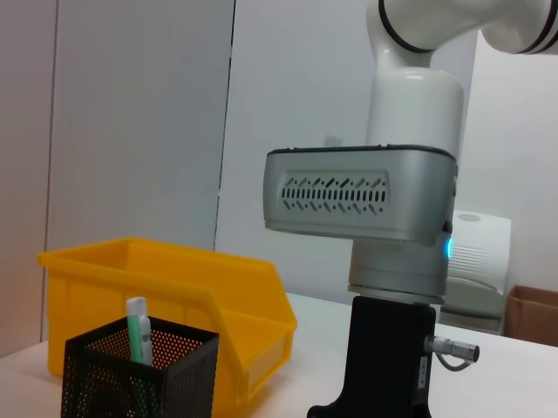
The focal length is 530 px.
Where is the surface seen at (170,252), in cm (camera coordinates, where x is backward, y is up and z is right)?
(-58.9, -4.5, -11.4)

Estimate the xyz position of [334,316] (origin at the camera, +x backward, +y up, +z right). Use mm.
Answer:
(-775, -154, 89)

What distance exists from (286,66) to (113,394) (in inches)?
27.10

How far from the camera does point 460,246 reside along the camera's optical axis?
2511 millimetres

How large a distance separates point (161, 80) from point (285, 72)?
0.239m

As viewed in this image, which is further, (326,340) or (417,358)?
(326,340)

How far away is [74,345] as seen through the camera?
0.321 meters

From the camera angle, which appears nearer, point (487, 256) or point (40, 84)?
point (40, 84)

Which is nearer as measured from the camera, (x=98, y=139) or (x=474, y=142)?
(x=98, y=139)

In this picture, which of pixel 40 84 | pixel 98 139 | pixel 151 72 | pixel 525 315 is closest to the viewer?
pixel 40 84

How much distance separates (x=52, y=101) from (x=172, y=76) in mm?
235

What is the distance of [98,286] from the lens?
471mm

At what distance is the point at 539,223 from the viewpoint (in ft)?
8.050

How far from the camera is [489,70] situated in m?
2.441

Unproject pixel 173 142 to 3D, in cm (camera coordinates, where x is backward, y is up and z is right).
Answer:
(-79.0, 10.3, -14.7)

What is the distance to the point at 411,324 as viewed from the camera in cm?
31.8

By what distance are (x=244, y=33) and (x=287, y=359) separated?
0.594m

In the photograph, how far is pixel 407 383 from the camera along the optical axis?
0.319 meters

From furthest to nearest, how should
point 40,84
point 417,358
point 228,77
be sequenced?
point 228,77 → point 40,84 → point 417,358

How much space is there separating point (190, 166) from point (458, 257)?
1.956m

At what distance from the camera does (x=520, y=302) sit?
2404mm

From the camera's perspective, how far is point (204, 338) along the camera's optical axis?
0.362m

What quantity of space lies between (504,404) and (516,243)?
2.148 m
